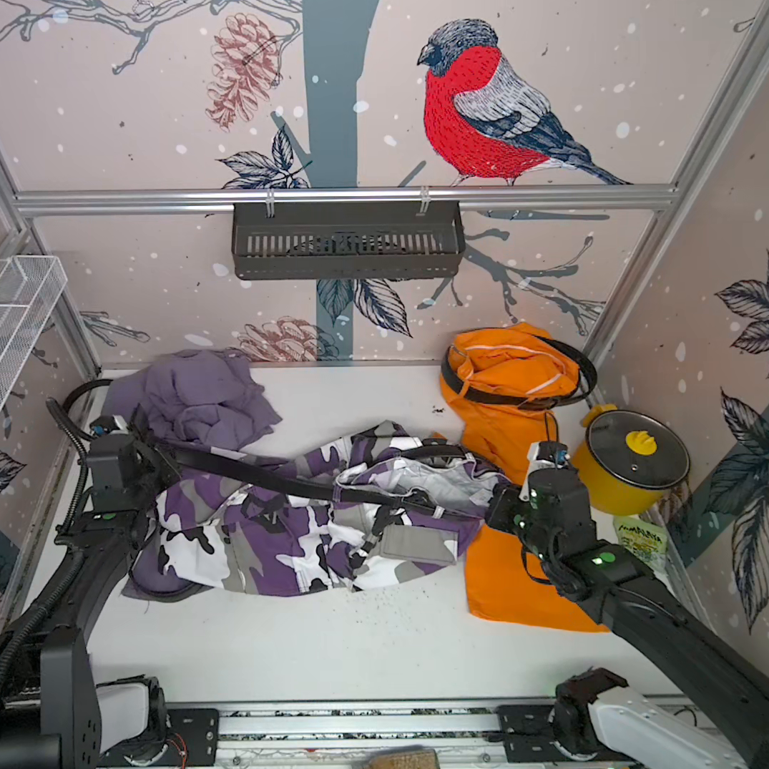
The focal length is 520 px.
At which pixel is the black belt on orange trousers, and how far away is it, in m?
(564, 398), 1.101 m
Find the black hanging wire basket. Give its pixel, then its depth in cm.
(271, 241), 95.8 cm
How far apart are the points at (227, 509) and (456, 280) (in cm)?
67.7
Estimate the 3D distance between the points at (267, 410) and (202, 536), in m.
0.34
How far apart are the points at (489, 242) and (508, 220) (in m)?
0.05
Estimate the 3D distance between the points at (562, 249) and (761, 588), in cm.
67.5
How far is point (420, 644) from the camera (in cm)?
83.4
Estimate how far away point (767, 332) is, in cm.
73.8
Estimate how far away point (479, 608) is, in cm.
86.3
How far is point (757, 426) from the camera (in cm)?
76.2
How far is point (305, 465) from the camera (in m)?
0.98
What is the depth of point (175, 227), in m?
1.01
